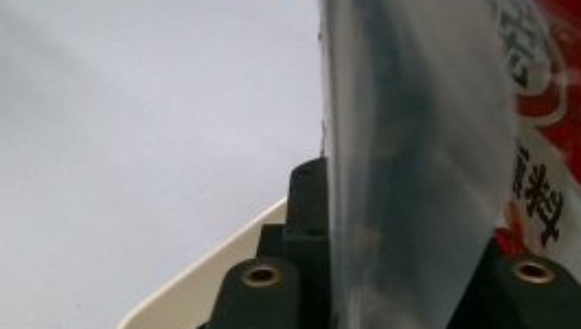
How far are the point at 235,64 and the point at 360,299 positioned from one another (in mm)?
366

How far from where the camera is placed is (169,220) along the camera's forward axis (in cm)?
30.9

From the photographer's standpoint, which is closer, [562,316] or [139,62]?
[562,316]

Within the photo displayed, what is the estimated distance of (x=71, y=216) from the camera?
31.9 cm

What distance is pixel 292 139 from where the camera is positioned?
34.9 cm

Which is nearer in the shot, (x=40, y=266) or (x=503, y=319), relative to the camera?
(x=503, y=319)

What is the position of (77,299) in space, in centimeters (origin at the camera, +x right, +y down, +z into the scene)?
(-11.9, 7.6, 27.7)

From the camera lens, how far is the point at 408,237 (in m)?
0.068

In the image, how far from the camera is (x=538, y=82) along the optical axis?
0.120 meters

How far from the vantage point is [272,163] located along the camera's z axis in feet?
1.094

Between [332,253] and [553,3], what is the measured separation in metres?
0.065

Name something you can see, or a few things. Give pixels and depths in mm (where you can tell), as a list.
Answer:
- bag (411, 154)
- tray (191, 286): 225 mm

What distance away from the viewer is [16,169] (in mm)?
351

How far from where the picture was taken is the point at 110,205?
0.321m

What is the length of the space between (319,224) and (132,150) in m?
0.293

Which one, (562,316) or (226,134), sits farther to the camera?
(226,134)

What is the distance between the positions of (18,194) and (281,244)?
304 millimetres

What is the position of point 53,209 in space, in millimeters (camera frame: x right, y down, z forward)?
(-154, 30, 324)
